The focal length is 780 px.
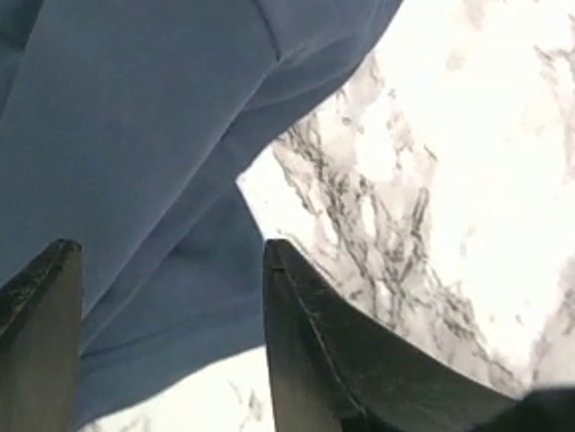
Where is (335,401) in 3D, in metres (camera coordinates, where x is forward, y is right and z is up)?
(0.078, 0.004, -0.018)

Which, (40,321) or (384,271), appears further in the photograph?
(384,271)

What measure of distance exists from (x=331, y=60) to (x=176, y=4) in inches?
2.76

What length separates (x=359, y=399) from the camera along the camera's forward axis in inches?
3.06

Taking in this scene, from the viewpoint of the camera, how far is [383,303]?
34.6cm

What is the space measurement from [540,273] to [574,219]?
29 mm

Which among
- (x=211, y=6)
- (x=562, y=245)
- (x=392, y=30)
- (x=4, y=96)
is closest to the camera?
(x=211, y=6)

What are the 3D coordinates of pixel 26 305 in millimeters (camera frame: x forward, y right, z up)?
(106, -36, -12)

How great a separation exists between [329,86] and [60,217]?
114mm

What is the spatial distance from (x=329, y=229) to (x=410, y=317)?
0.194 feet

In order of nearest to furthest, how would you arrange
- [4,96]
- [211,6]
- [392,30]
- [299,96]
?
[211,6] → [4,96] → [299,96] → [392,30]

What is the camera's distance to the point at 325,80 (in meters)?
0.277

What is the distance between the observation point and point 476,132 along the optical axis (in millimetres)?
342

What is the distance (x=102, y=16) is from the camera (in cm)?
20.9

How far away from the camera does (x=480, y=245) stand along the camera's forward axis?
35.8cm

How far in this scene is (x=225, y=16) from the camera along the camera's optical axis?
0.683 feet

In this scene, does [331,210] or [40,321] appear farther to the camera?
[331,210]

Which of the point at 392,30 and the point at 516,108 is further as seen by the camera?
the point at 516,108

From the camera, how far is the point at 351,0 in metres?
0.239

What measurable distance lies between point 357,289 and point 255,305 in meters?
0.052

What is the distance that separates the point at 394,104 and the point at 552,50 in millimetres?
78

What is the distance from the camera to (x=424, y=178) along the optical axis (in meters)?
0.338

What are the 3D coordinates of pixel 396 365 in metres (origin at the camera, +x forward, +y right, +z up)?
(0.089, 0.012, -0.016)
